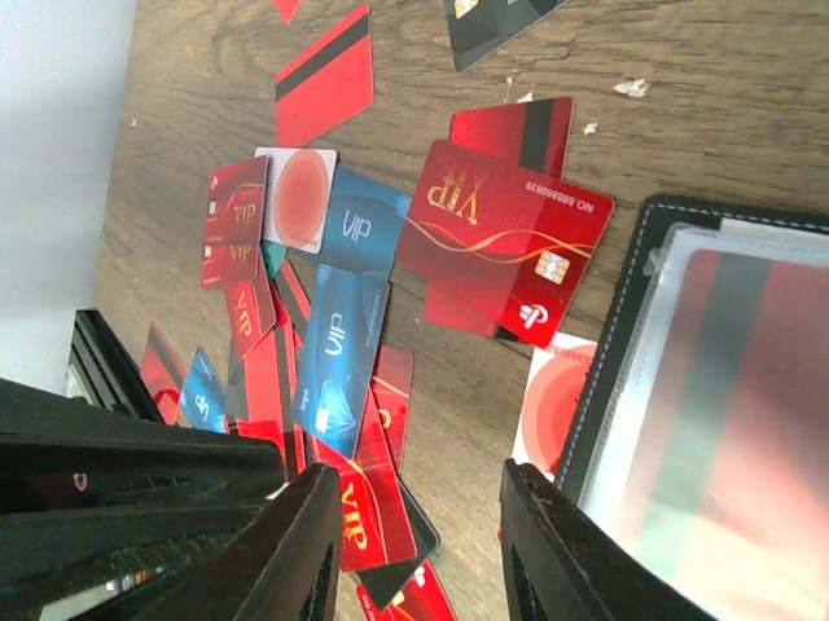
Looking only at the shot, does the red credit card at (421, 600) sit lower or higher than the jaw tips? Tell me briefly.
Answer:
In the shot, the red credit card at (421, 600) appears lower than the jaw tips.
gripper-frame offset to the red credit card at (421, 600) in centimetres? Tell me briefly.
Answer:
0.2 centimeters right, 12.5 centimeters down and 6.5 centimeters forward.
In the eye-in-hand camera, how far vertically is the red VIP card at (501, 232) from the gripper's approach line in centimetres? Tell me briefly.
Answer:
1.9 centimeters up.
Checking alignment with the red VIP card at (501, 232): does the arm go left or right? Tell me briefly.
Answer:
Right for the red VIP card at (501, 232).
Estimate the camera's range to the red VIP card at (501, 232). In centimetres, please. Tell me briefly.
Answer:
Somewhere near 18.6 centimeters.
